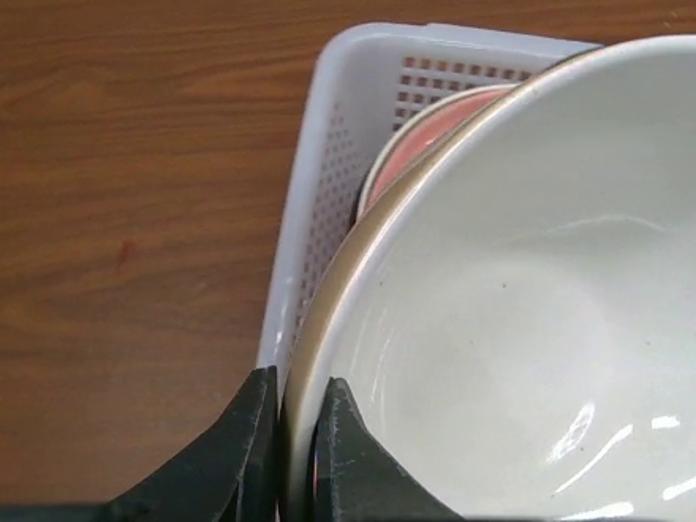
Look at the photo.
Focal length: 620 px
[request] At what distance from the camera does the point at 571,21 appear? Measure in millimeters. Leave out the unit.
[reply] 518
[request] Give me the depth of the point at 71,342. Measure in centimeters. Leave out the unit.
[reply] 41.3
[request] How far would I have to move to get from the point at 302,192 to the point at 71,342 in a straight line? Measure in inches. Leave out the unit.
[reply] 7.9
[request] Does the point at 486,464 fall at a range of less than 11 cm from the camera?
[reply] No
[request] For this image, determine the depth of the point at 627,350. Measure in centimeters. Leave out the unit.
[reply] 21.1
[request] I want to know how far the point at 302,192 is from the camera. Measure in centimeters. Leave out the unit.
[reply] 34.2
